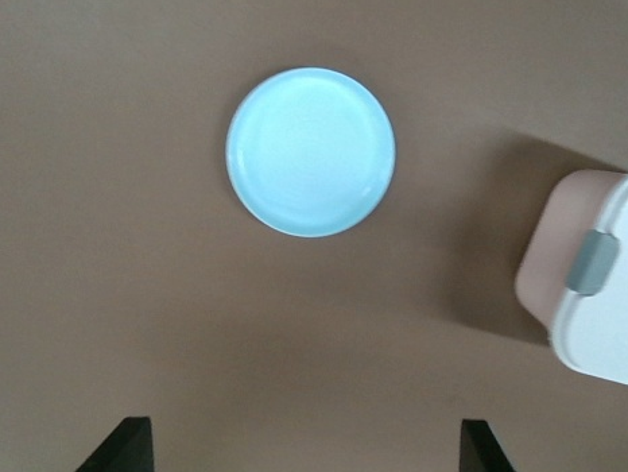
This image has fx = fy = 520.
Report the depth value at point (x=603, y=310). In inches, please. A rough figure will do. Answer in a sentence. The range from the camera to point (x=603, y=310) is 21in.
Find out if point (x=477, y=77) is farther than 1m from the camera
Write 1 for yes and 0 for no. 0
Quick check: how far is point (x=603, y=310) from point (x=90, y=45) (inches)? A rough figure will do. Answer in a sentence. As the crow flies, point (x=603, y=310) to point (x=90, y=45) is 23in.
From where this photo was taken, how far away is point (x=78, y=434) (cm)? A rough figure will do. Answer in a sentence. Point (x=78, y=434) is at a depth of 65cm.
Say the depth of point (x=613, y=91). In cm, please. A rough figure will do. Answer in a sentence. The range from the camera to point (x=613, y=91) is 63cm.
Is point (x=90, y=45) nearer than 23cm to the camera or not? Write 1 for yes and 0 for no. 0
